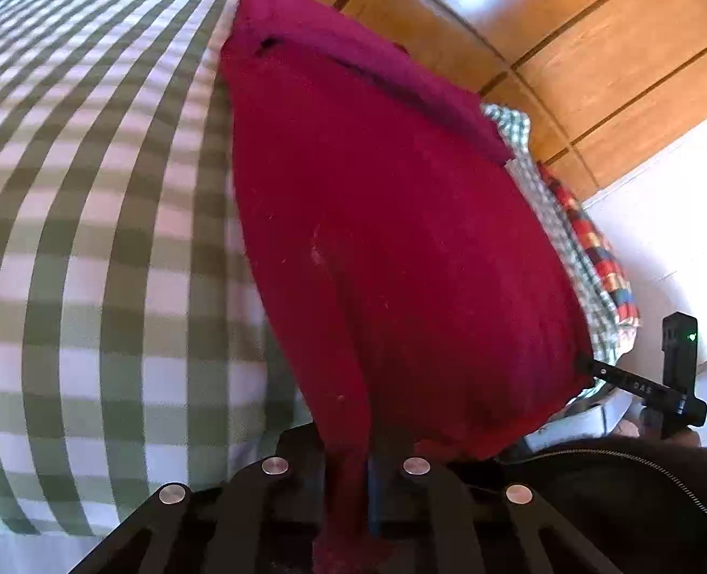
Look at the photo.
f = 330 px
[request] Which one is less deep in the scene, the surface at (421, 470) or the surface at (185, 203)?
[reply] the surface at (421, 470)
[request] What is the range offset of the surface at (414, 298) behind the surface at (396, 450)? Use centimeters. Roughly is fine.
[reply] 8 cm
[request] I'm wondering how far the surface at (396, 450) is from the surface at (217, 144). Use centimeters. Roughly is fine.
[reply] 15 cm
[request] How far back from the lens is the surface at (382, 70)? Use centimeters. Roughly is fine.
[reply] 24 cm
